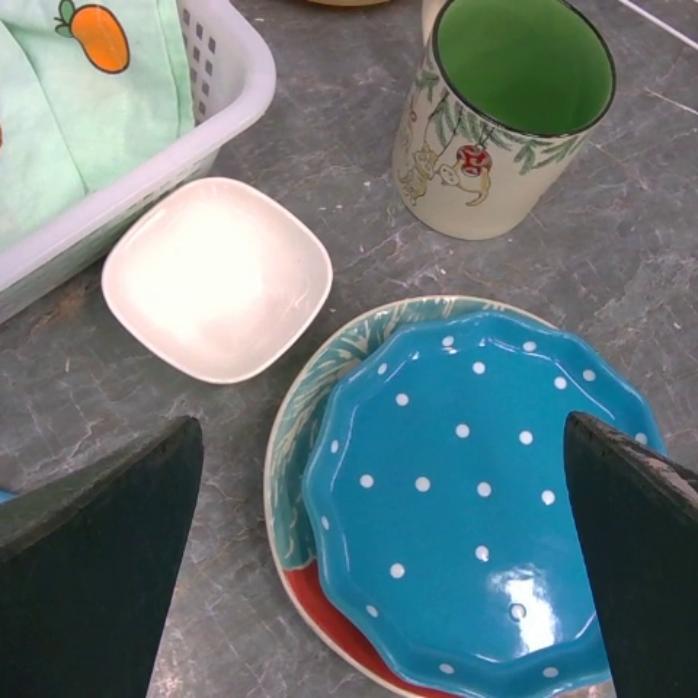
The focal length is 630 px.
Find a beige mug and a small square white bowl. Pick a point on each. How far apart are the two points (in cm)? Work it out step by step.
Beige mug: at (512, 86), depth ≈ 38.8 cm
Small square white bowl: at (217, 268), depth ≈ 34.7 cm
Offset across the image ≈ 20.8 cm
Depth offset = 38.8 − 34.7 = 4.1 cm
Straight-line distance = √(offset across the image² + depth offset²) = √(20.8² + 4.1²) = 21.2 cm
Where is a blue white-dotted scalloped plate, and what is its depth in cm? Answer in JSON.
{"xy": [452, 573], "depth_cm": 31.6}
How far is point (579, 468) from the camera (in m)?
0.13
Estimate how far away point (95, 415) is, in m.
0.33
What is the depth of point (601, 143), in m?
0.46
